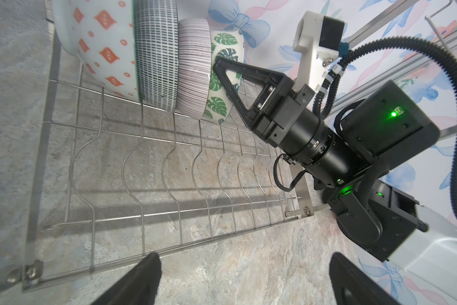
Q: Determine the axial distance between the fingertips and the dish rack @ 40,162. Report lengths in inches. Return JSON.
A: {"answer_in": 3.7}
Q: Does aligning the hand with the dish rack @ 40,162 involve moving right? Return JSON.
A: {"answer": false}
